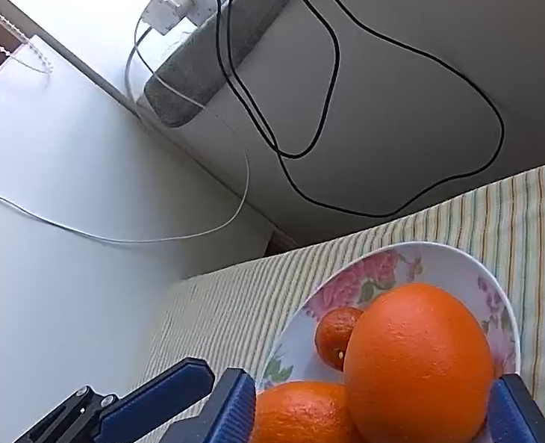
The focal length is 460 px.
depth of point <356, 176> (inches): 23.4
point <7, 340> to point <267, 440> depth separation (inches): 11.6
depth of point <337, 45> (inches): 17.6
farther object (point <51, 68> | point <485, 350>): point <51, 68>
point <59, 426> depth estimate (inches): 7.1
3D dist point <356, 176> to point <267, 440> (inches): 17.6
